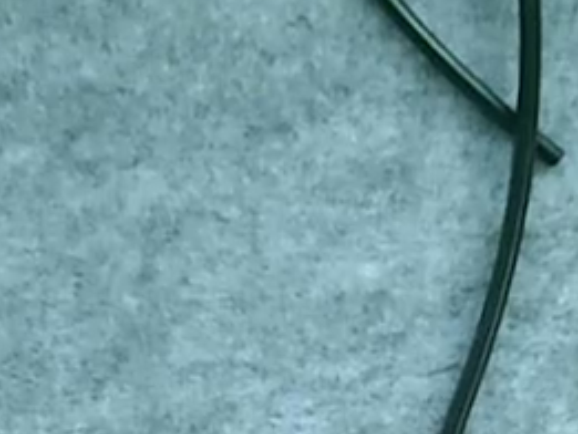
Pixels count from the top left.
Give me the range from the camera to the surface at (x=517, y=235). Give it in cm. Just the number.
16.1
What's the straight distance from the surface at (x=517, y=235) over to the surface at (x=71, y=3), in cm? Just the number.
8.5
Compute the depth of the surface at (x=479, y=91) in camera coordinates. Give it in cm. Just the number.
16.6
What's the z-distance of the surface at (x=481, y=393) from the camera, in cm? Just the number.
16.7
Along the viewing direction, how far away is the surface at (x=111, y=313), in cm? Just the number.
17.4
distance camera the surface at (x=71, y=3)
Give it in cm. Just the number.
17.7
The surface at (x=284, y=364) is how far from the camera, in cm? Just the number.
17.1
